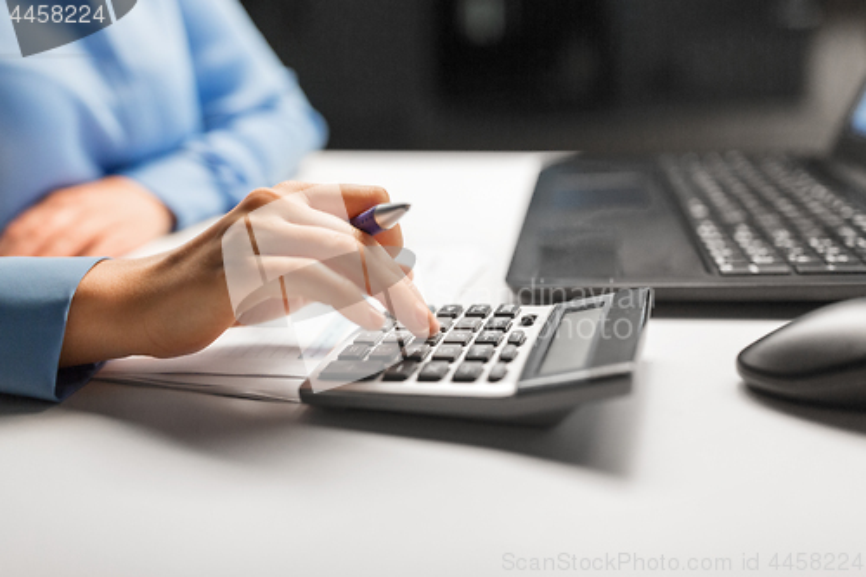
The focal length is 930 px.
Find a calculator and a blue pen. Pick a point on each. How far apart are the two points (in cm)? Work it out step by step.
Calculator: at (492, 361), depth ≈ 44.3 cm
Blue pen: at (380, 217), depth ≈ 47.1 cm
Difference across the image ≈ 9.0 cm
Depth difference = 47.1 - 44.3 = 2.8 cm
Total distance = √(difference across the image² + depth difference²) = √(9.0² + 2.8²) = 9.4 cm
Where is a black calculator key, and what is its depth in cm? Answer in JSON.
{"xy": [352, 371], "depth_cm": 44.9}
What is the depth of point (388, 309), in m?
0.471
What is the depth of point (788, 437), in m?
0.411
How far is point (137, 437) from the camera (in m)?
0.436
